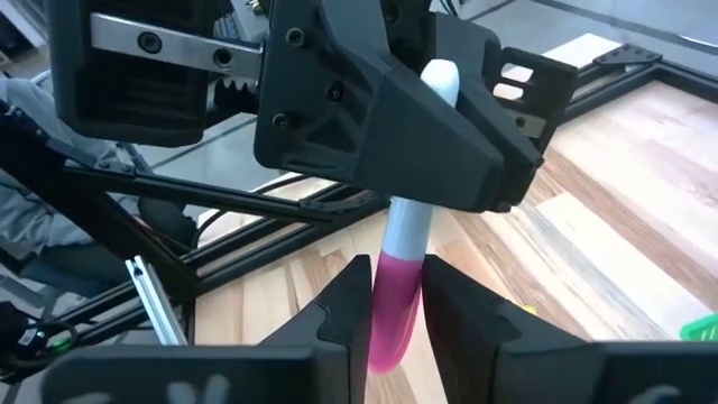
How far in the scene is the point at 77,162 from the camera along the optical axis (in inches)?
13.83

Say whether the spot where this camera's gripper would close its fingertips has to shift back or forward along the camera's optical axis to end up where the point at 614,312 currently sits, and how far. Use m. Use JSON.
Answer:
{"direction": "forward", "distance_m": 0.221}

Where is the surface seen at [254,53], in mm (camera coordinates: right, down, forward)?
(-33, -47, 114)

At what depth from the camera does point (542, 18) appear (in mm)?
2444

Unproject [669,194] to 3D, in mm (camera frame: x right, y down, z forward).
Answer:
(335, -10, 391)

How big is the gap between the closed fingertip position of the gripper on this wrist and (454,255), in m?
0.333

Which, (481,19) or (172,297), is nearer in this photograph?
(172,297)

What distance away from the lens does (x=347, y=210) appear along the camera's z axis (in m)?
0.499

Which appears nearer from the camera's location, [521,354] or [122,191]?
[521,354]

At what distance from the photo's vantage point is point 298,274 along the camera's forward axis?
47.8 cm

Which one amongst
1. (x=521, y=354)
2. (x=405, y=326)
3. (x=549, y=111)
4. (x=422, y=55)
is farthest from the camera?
(x=549, y=111)

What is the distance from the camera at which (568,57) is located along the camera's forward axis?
60.8cm

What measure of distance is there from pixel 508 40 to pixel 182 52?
8.810 feet

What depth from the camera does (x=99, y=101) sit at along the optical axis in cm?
11.3

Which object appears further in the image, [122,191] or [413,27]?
[122,191]

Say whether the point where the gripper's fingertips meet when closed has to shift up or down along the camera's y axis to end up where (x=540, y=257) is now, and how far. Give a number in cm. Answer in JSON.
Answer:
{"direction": "down", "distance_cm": 3.9}

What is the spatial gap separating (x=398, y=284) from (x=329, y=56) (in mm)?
67

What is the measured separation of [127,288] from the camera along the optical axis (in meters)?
0.531

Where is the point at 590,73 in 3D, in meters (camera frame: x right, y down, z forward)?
(0.344, -0.195, 0.540)

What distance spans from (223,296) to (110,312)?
0.192 m

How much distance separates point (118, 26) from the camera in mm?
104

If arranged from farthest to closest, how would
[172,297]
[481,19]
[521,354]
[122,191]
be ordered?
[481,19]
[172,297]
[122,191]
[521,354]

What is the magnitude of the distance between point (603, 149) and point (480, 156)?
48.9 centimetres

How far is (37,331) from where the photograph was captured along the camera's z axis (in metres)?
0.508

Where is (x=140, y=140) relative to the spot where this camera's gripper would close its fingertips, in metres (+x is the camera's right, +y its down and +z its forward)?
(-0.082, -0.039, 0.009)

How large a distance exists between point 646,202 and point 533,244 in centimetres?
12.9

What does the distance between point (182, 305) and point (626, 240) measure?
1.783 ft
